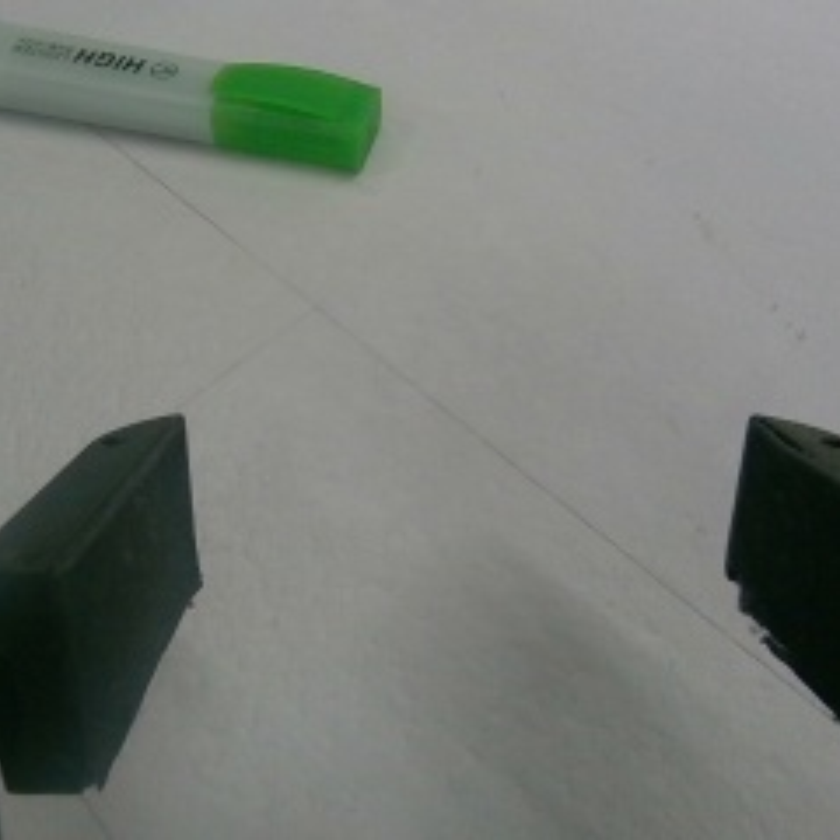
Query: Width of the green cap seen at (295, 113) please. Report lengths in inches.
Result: approx. 0.9 in
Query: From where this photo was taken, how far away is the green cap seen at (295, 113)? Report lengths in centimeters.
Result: approx. 18.9 cm
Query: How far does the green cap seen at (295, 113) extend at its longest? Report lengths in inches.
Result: approx. 1.6 in
